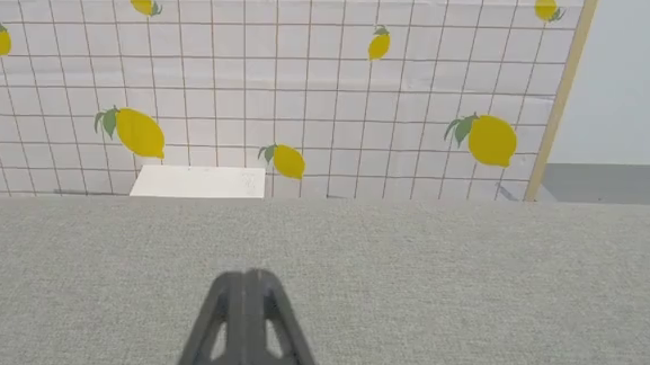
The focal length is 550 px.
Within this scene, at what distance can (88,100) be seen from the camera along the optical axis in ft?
2.939

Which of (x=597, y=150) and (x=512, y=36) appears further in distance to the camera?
(x=597, y=150)

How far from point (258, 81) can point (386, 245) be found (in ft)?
1.881

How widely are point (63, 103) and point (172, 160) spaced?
0.209 meters

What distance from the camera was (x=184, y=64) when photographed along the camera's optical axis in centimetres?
88.5

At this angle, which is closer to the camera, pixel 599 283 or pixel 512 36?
pixel 599 283

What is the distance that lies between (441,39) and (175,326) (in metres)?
0.724

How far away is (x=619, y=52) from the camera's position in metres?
1.141

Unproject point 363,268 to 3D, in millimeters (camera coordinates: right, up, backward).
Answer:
(24, -56, -364)

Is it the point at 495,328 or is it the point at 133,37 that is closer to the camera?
the point at 495,328

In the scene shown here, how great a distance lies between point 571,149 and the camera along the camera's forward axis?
123.1cm

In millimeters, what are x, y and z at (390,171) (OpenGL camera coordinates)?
(110, 18, -1008)

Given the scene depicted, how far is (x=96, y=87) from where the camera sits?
888 mm

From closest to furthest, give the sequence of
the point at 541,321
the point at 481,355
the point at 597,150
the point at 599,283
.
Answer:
the point at 481,355, the point at 541,321, the point at 599,283, the point at 597,150

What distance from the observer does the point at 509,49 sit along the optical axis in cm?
92.7

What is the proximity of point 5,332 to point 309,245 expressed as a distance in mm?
207

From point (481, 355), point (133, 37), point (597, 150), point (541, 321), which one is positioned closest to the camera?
point (481, 355)

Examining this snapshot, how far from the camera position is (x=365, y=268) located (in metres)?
0.364

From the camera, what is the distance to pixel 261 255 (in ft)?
1.214

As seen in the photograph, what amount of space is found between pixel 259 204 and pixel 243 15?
0.505 m

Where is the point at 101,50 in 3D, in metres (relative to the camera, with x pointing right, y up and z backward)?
(-0.357, 0.216, -0.861)

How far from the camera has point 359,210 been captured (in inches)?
17.55

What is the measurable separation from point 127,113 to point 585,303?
2.533 feet
